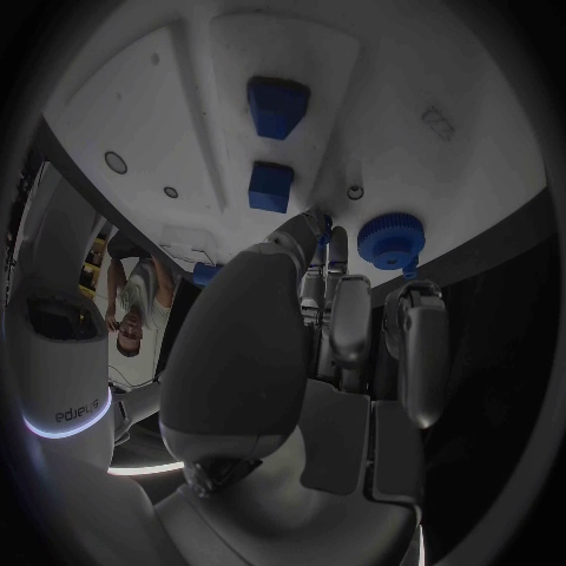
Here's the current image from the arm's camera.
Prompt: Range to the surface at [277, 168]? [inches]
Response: Its depth is about 3.1 inches.

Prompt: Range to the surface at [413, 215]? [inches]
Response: Its depth is about 3.8 inches.

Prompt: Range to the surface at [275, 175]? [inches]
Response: Its depth is about 3.0 inches.

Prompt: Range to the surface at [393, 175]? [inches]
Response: Its depth is about 3.0 inches.

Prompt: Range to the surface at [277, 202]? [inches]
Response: Its depth is about 3.1 inches.

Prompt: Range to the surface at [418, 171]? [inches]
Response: Its depth is about 2.6 inches.

